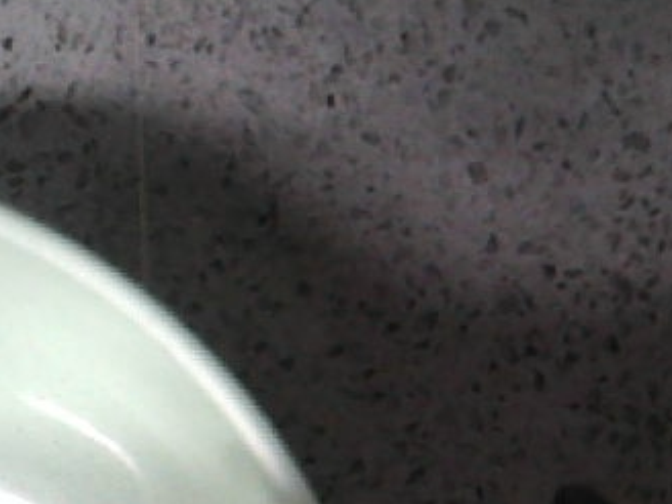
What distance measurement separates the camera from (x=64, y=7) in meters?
0.161

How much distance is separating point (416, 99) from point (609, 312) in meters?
0.044

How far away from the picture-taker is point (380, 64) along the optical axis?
158 mm

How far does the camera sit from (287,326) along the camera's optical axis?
0.157m

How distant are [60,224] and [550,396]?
3.19 inches

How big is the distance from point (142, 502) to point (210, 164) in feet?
0.175

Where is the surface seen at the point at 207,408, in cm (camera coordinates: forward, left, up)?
(10.6, 1.4, -1.7)

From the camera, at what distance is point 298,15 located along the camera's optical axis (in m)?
0.159

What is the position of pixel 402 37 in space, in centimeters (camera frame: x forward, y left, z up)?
(15.8, -1.0, 3.3)

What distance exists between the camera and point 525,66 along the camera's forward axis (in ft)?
0.516

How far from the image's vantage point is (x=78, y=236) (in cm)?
16.0

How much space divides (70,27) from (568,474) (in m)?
0.104

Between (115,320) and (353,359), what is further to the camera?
(353,359)

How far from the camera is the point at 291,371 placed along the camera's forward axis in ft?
0.515

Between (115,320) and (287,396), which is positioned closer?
(115,320)

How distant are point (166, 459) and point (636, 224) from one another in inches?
3.14

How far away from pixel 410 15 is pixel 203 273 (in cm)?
5.1

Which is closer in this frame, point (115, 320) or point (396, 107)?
point (115, 320)

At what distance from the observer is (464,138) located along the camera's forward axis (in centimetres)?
15.7

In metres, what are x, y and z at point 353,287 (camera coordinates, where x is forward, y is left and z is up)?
(0.157, -0.003, -0.006)

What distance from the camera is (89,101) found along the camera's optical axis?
0.160 m
